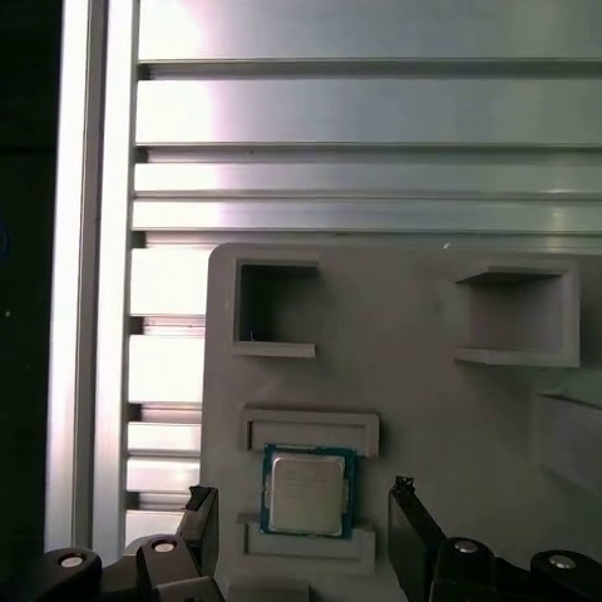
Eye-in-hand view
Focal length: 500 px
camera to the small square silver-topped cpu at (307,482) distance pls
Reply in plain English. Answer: Close to 20.1 centimetres.
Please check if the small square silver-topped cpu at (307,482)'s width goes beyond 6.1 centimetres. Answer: nope
